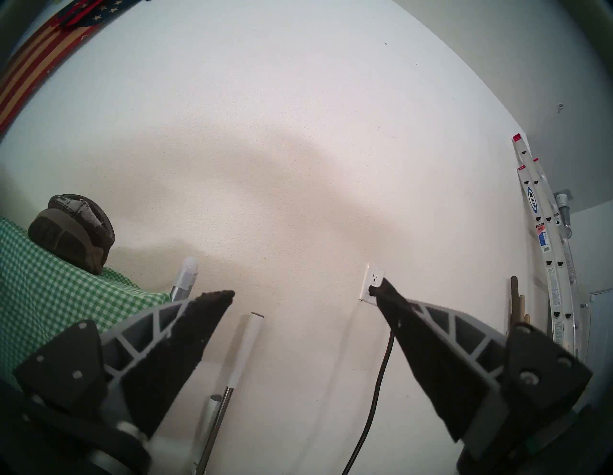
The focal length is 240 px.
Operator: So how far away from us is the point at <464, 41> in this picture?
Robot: 139.2 cm
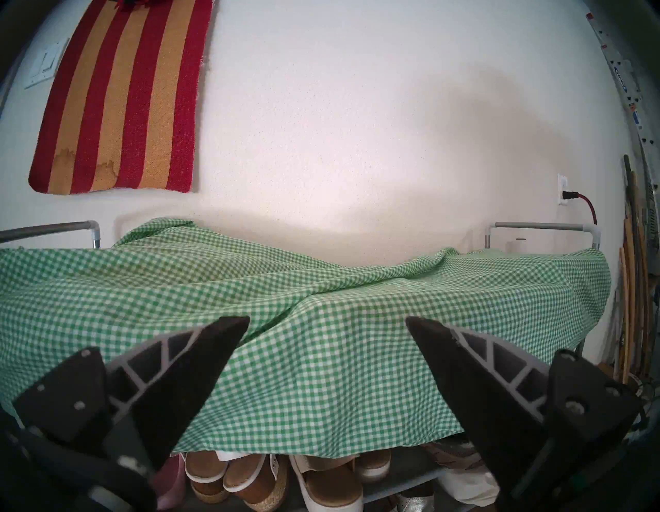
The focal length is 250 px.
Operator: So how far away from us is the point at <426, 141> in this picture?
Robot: 58.4 cm
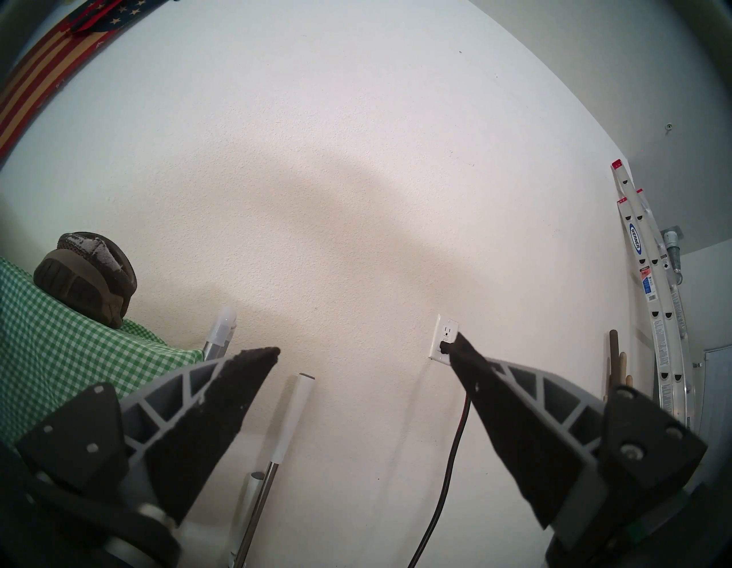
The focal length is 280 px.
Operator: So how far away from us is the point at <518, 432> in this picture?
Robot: 6.7 cm
